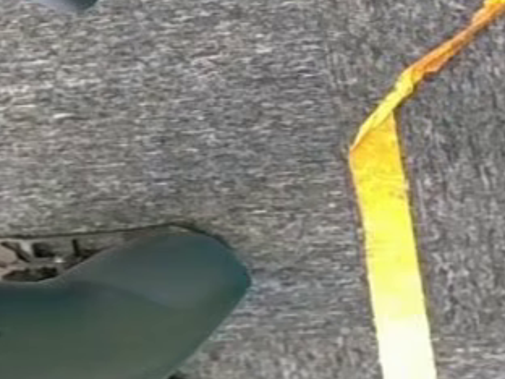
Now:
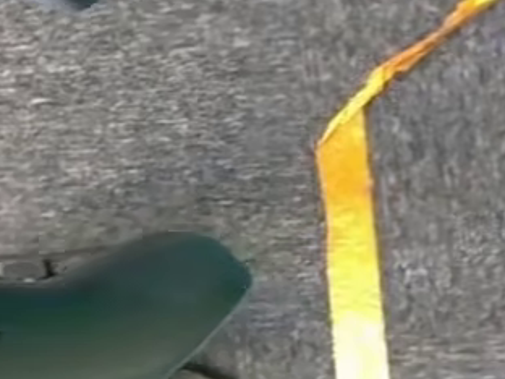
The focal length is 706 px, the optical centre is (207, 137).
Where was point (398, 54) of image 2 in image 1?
[426, 54]
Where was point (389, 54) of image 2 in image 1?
[416, 55]
